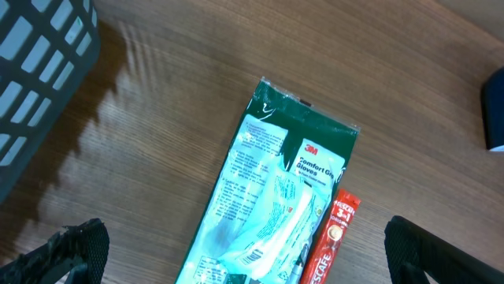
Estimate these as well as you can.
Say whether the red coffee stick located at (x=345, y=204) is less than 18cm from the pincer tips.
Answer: no
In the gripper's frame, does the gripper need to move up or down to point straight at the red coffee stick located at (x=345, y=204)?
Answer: down
